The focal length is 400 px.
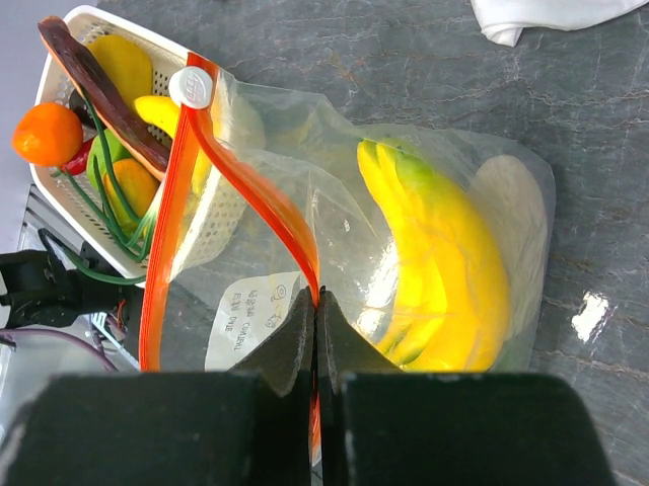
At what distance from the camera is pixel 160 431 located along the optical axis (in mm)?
31

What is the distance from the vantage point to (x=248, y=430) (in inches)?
1.32

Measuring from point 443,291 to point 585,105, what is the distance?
0.182 metres

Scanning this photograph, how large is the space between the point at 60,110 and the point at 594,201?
0.586 metres

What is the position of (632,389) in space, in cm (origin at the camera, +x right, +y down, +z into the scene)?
(21.4, 10.1, 27.1)

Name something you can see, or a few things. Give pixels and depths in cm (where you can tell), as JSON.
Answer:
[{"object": "white slider", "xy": [191, 87], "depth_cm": 15.3}, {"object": "orange-red zipper", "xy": [233, 172]}, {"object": "pale label", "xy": [248, 314]}]

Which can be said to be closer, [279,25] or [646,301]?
[646,301]

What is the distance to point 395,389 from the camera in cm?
3.4

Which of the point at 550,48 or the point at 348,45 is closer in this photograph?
the point at 550,48

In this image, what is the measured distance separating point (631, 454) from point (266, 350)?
0.314m

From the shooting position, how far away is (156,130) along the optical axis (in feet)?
1.439

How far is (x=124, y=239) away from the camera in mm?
444

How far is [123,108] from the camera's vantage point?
0.431 meters

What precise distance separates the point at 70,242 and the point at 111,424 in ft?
2.392

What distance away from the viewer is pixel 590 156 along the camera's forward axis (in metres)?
0.283

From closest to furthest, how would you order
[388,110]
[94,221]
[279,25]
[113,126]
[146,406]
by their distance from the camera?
[146,406] → [388,110] → [279,25] → [113,126] → [94,221]

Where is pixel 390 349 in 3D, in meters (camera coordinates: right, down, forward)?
(0.043, 0.067, 0.252)

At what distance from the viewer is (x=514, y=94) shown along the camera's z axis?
0.309m
